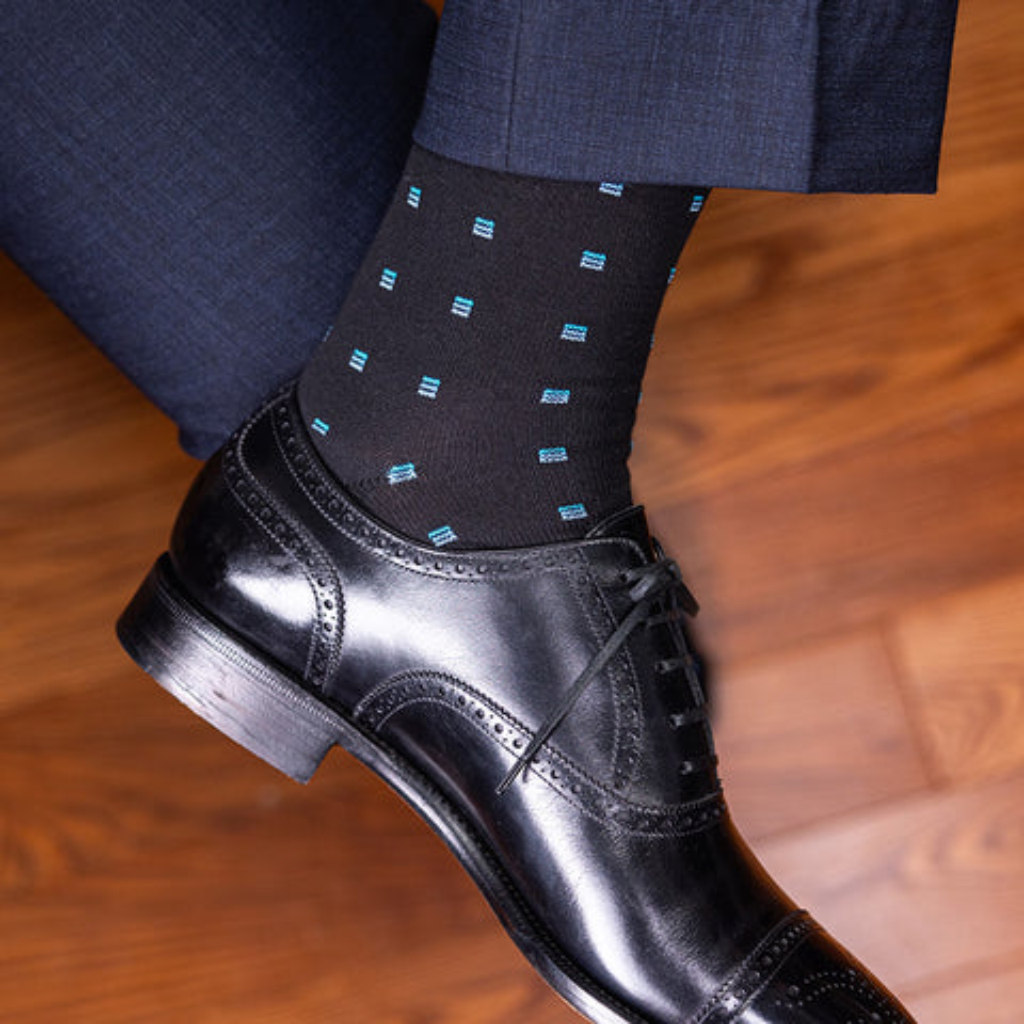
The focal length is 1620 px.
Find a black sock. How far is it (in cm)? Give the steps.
Position in the image: (496, 355)
Opposite edges: (393, 525), (594, 184)
Apparent span = sqrt((594 - 393)^2 + (525 - 184)^2) = 396 px
True span ≈ 12.3 cm
Depth = focal length * true span / apparent span = 1620 * 12.3 / 396 = 50.3 cm
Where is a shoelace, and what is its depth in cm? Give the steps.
Position in the image: (643, 613)
Opposite edges: (498, 792), (681, 574)
Apparent span = sqrt((681 - 498)^2 + (792 - 574)^2) = 285 px
True span ≈ 9.2 cm
Depth = focal length * true span / apparent span = 1620 * 9.2 / 285 = 52.3 cm
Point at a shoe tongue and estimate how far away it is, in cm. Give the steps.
Position in the image: (626, 530)
Opposite edges: (598, 523), (649, 534)
Apparent span = sqrt((649 - 598)^2 + (534 - 523)^2) = 52 px
True span ≈ 1.7 cm
Depth = focal length * true span / apparent span = 1620 * 1.7 / 52 = 53.0 cm
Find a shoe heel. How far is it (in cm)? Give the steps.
Position in the image: (225, 679)
Opposite edges: (133, 600), (321, 760)
Apparent span = sqrt((321 - 133)^2 + (760 - 600)^2) = 247 px
True span ≈ 8.1 cm
Depth = focal length * true span / apparent span = 1620 * 8.1 / 247 = 53.1 cm
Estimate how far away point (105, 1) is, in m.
0.528
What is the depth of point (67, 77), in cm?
53.1
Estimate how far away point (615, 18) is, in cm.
44.5
